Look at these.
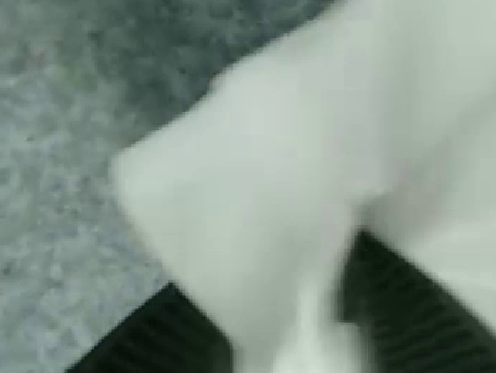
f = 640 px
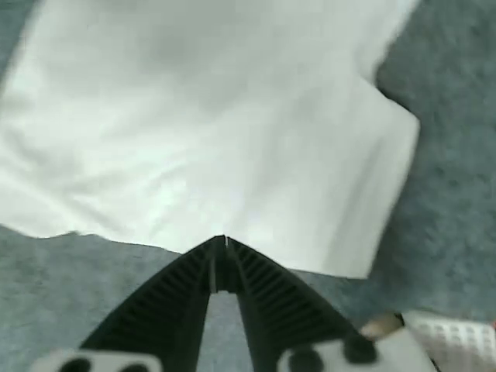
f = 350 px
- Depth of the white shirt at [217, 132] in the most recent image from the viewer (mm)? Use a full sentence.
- The scene depth at the white shirt at [217, 132] in the most recent image is 188 mm.
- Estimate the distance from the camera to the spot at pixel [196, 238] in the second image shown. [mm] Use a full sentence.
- The depth of the spot at pixel [196, 238] in the second image shown is 214 mm.
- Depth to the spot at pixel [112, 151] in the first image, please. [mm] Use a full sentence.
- The scene depth at the spot at pixel [112, 151] in the first image is 115 mm.
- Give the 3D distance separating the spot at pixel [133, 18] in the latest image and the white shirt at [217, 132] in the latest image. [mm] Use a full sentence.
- distance from the spot at pixel [133, 18] in the latest image to the white shirt at [217, 132] in the latest image is roughly 67 mm
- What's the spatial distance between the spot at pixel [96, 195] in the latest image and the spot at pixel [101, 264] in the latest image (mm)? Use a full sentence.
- Taking depth into account, the spot at pixel [96, 195] in the latest image and the spot at pixel [101, 264] in the latest image are 48 mm apart.
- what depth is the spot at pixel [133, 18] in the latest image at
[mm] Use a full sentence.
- The distance from the camera to the spot at pixel [133, 18] in the latest image is 167 mm.
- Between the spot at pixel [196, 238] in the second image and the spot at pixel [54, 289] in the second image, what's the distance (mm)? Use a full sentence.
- Going straight from the spot at pixel [196, 238] in the second image to the spot at pixel [54, 289] in the second image covers 99 mm.
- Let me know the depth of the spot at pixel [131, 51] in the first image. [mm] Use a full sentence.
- The camera sees the spot at pixel [131, 51] in the first image at a depth of 105 mm.
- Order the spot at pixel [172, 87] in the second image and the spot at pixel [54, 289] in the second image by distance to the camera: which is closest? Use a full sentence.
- Between the spot at pixel [172, 87] in the second image and the spot at pixel [54, 289] in the second image, the one that comes first in depth is the spot at pixel [172, 87] in the second image.
